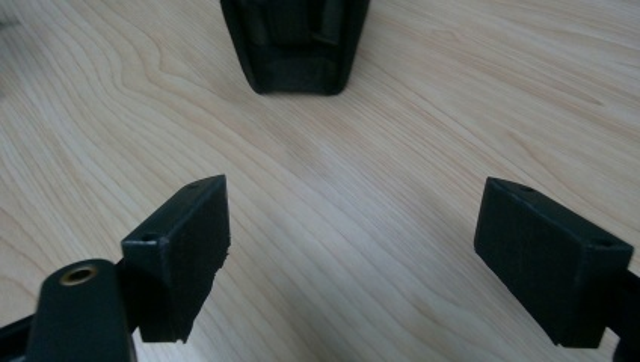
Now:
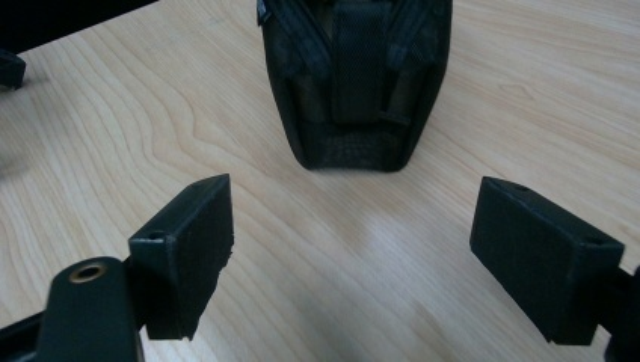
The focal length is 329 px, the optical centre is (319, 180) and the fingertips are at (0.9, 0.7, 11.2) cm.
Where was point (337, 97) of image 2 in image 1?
[274, 17]
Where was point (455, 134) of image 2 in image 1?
[388, 68]
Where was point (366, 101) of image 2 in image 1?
[299, 21]
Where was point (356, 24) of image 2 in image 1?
out of view
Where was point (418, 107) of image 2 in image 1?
[346, 30]
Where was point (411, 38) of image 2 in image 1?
out of view
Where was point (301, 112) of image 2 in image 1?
[248, 34]
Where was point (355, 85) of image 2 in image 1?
[287, 3]
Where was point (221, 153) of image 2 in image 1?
[184, 82]
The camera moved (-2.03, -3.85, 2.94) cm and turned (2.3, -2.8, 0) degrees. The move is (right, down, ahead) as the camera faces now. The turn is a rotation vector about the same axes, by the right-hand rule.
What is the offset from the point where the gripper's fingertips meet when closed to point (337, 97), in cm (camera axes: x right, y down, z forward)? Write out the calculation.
Match in image 1: (274, 17)
Lens distortion: small
Without the rotation = (274, 17) rotated by (-2.3, 2.8, 0) degrees = (291, 34)
Parallax in y = 34 - 97 = -63 px
Pixels from centre = 34 - 180 = -146 px
Depth = (focal length × move down - pixels from centre × move ahead) / parallax = (329 × (-3.85) - (-146) × 2.94) / (-63) = (-1266.65 - (-429.24)) / (-63) = -837.41 / (-63) = 13.3 cm
Right of the camera = (x - centre x) × depth / focal length = (337 - 319) × 13.3 / 329 = 0.7 cm
Down from the camera = (y - centre y) × depth / focal length = (97 - 180) × 13.3 / 329 = -3.4 cm
From the fingertips = (right, down, depth) - fingertips = (0.7, -3.4, 13.3) - (0.9, 0.7, 11.2) = (-0.2, -4.1, 2.1) cm
If I closed now, would that point be between the fingertips? no
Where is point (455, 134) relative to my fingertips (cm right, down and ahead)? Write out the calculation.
Match in image 1: (388, 68)
Lens distortion: small
Without the rotation = (388, 68) rotated by (-2.3, 2.8, 0) degrees = (404, 81)
Parallax in y = 81 - 134 = -53 px
Pixels from centre = 81 - 180 = -99 px
Depth = (focal length × move down - pixels from centre × move ahead) / parallax = (329 × (-3.85) - (-99) × 2.94) / (-53) = (-1266.65 - (-291.06)) / (-53) = -975.59 / (-53) = 18.4 cm
Right of the camera = (x - centre x) × depth / focal length = (455 - 319) × 18.4 / 329 = 7.6 cm
Down from the camera = (y - centre y) × depth / focal length = (134 - 180) × 18.4 / 329 = -2.6 cm
From the fingertips = (right, down, depth) - fingertips = (7.6, -2.6, 18.4) - (0.9, 0.7, 11.2) = (6.7, -3.3, 7.2) cm
If I closed now, would that point be between the fingertips? no
